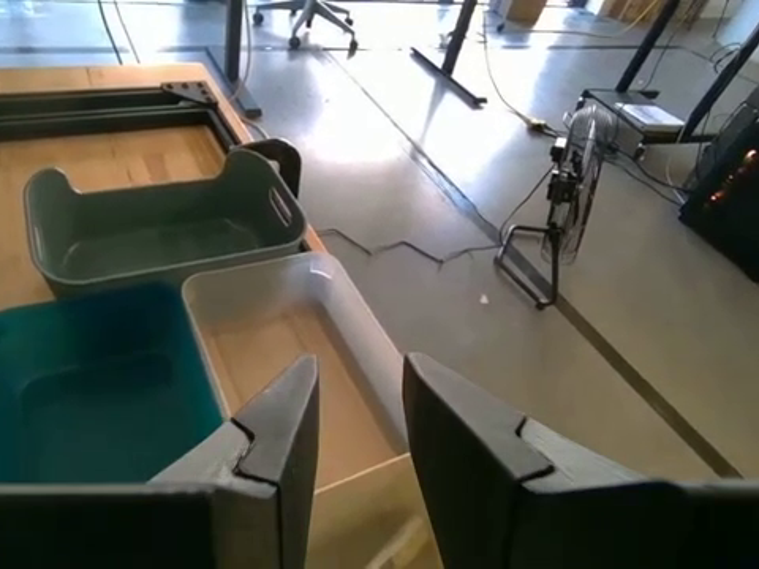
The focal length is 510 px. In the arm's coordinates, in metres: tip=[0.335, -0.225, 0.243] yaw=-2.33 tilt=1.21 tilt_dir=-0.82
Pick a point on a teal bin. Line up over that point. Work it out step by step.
Teal bin: pixel (89, 388)
Going straight down, the gripper lands: below the image
Gap right in the image ≈ -0.144 m
Gap up in the image ≈ 0.157 m
Image right, in the arm's axes = (cos(yaw), sin(yaw)) = (cos(-2.33), sin(-2.33)) = (-0.688, -0.725)
Image up, in the arm's axes = (-sin(yaw), cos(yaw)) = (0.725, -0.688)
Move = gap right * image right + gap up * image up = -0.144 * (-0.688, -0.725) + 0.157 * (0.725, -0.688) = (0.213, -0.004) m
New position = tip + move = (0.335, -0.225) + (0.213, -0.004) = (0.548, -0.229) m
Length of the move = sqrt(0.213^2 + (-0.004)^2) = 0.213 m
Lined up before moving (within 0.02 m)? 0.213 >= 0.02, so no
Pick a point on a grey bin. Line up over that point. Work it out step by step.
Grey bin: pixel (160, 229)
Going straight down, the gripper lands: below the image
Gap right in the image ≈ -0.132 m
Gap up in the image ≈ 0.332 m
Image right, in the arm's axes = (cos(yaw), sin(yaw)) = (cos(-2.33), sin(-2.33)) = (-0.688, -0.725)
Image up, in the arm's axes = (-sin(yaw), cos(yaw)) = (0.725, -0.688)
Move = gap right * image right + gap up * image up = -0.132 * (-0.688, -0.725) + 0.332 * (0.725, -0.688) = (0.332, -0.133) m
New position = tip + move = (0.335, -0.225) + (0.332, -0.133) = (0.667, -0.358) m
Length of the move = sqrt(0.332^2 + (-0.133)^2) = 0.358 m
Lined up before moving (within 0.02 m)? 0.358 >= 0.02, so no
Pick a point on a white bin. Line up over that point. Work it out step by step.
White bin: pixel (296, 342)
Going straight down, the gripper lands: below the image
Gap right in the image ≈ 0.005 m
Gap up in the image ≈ 0.220 m
Image right, in the arm's axes = (cos(yaw), sin(yaw)) = (cos(-2.33), sin(-2.33)) = (-0.688, -0.725)
Image up, in the arm's axes = (-sin(yaw), cos(yaw)) = (0.725, -0.688)
Move = gap right * image right + gap up * image up = 0.005 * (-0.688, -0.725) + 0.220 * (0.725, -0.688) = (0.156, -0.155) m
New position = tip + move = (0.335, -0.225) + (0.156, -0.155) = (0.491, -0.380) m
Length of the move = sqrt(0.156^2 + (-0.155)^2) = 0.220 m
Lined up before moving (within 0.02 m)? 0.220 >= 0.02, so no
